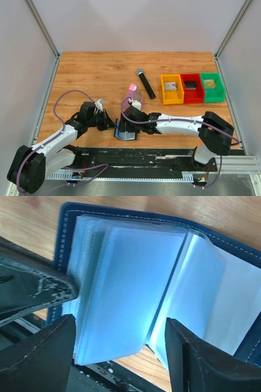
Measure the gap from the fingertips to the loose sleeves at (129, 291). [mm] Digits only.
19
